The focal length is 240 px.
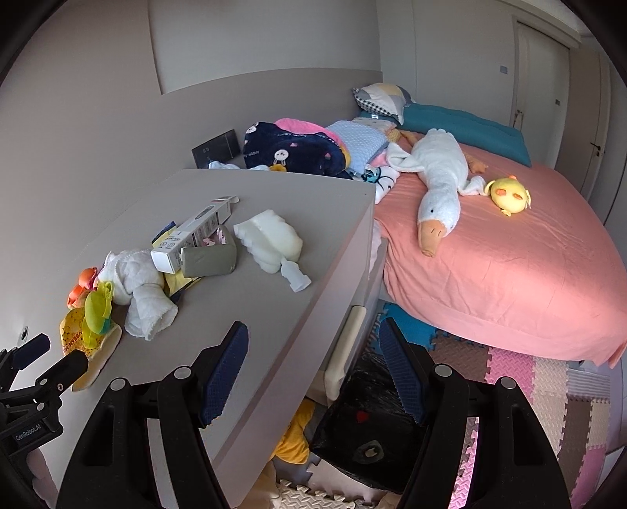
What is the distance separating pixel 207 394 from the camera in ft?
0.218

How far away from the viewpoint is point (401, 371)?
8.4 centimetres

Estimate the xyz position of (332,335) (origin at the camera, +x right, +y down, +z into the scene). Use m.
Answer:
(0.028, 0.107, 0.347)

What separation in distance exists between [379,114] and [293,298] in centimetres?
175.3

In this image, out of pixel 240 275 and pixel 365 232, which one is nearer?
pixel 240 275

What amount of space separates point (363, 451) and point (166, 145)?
106.5 cm

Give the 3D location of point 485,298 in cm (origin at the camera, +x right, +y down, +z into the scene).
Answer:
(60.1, 12.4, 67.9)

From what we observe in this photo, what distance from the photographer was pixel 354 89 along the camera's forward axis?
53.82 inches

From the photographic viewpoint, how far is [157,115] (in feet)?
1.321

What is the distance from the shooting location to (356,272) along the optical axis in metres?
0.393

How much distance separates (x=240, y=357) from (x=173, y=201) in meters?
0.411

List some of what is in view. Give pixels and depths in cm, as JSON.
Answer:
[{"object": "black trash bag", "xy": [365, 411], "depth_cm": 71.1}, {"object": "yellow plush chick", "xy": [510, 196], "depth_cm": 71.2}, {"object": "white carton", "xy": [192, 239], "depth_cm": 24.5}, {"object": "grey tape dispenser", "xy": [210, 260], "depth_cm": 22.0}, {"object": "pink sheet", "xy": [510, 255], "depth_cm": 60.0}, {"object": "plush goose", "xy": [439, 188], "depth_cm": 70.2}]

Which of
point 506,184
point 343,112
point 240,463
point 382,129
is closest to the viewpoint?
point 240,463

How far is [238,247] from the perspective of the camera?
10.92 inches

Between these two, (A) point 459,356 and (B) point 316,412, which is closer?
(B) point 316,412

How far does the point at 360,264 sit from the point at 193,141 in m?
0.540

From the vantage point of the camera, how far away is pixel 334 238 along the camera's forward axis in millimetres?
273

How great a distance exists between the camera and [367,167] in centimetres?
79.6
